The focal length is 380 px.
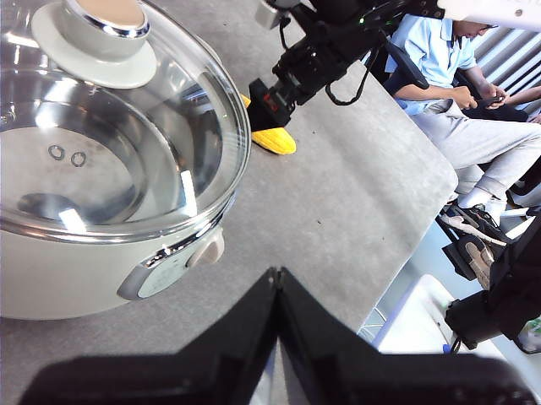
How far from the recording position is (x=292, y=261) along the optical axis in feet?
1.50

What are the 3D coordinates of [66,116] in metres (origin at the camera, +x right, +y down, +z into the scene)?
(-0.188, -0.077, 0.344)

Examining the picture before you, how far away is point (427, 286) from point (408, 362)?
1.858 feet

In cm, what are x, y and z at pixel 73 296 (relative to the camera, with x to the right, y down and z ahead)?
(-12.7, 5.8, 24.0)

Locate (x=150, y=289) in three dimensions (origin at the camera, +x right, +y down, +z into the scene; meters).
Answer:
(-0.090, 0.062, 0.275)

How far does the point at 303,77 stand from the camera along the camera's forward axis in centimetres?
42.1

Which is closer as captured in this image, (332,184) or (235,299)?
(235,299)

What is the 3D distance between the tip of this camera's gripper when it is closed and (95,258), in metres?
0.13

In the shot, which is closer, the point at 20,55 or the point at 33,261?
the point at 33,261

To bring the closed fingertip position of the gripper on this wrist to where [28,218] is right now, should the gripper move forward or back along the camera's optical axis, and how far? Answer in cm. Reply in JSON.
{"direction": "forward", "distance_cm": 5.5}

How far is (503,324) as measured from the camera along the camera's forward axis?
0.49 metres

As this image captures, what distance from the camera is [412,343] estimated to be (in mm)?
491

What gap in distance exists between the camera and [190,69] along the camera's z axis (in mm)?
340

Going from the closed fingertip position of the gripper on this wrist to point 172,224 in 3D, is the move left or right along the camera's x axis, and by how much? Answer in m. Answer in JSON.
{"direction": "left", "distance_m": 0.063}

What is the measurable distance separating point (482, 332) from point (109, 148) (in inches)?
19.81

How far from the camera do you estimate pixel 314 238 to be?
50.1 centimetres

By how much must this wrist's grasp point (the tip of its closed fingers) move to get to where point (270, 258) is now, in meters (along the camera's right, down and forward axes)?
(-0.008, 0.037, 0.309)

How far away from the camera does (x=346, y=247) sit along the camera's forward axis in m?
0.53

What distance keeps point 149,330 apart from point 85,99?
0.21 meters

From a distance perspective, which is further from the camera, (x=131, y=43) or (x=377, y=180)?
(x=377, y=180)

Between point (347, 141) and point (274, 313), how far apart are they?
61.1 cm

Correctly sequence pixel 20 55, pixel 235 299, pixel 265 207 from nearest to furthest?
pixel 20 55 < pixel 235 299 < pixel 265 207

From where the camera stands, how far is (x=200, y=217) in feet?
0.82

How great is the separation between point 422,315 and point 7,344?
474 mm

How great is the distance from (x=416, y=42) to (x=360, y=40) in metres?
1.13

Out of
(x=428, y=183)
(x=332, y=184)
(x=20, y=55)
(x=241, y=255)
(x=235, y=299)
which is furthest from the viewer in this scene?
(x=428, y=183)

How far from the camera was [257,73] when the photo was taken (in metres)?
0.65
